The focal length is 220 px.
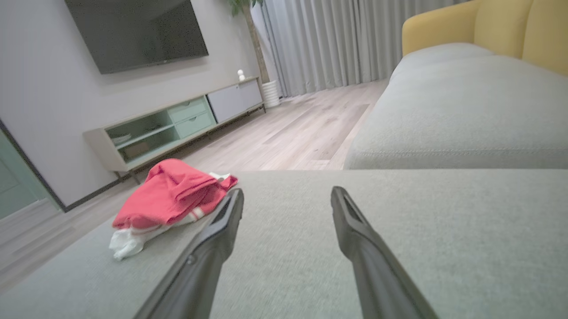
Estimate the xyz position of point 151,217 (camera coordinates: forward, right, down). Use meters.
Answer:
(0.282, -0.173, 0.052)

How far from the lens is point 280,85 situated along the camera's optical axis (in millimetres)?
3885

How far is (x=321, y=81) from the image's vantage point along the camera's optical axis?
3.515 m

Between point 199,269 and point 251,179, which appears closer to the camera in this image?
point 199,269

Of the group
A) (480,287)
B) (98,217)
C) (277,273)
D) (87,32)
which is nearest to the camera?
(480,287)

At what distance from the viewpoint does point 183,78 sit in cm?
236.7

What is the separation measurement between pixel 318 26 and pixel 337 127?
230.6 centimetres

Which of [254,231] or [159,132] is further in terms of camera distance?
[159,132]

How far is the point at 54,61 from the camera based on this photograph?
148.5 cm

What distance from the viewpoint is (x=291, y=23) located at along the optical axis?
330.1cm

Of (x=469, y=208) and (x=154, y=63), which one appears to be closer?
(x=469, y=208)

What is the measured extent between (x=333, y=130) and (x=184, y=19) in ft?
6.594

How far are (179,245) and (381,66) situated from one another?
352.4 cm

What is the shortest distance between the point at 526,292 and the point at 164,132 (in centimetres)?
239.5

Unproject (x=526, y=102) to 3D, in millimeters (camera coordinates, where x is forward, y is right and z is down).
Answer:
(439, 514, -161)

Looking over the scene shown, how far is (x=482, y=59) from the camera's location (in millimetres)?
946

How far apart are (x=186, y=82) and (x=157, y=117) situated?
0.621 metres

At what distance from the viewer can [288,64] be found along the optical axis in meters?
3.622

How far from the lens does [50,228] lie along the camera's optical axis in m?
1.465

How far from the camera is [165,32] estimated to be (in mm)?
2086

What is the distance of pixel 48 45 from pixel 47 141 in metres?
0.688

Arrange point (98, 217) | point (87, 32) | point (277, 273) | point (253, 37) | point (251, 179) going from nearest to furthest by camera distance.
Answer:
point (277, 273)
point (251, 179)
point (98, 217)
point (87, 32)
point (253, 37)

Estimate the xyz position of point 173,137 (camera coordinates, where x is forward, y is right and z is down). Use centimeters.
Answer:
(206.2, -105.1, -38.3)
